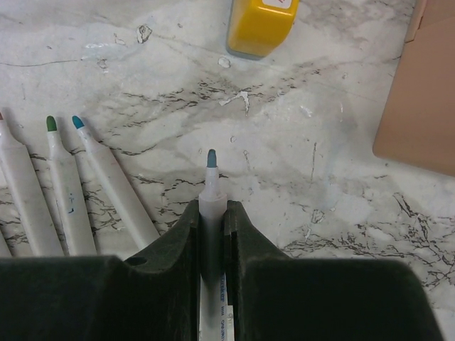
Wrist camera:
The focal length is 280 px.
### Do I correct left or right to get aligned with the thin white pen at pixel (72,206)?
a) left
b) right
a) left

### How far must the arm move sideways so the gripper is aligned with the yellow block at pixel (261,23)?
Right 19 millimeters.

### What is the projected distance from the fingertips to the yellow block at pixel (261,23) along the approach direction?
24 millimeters.

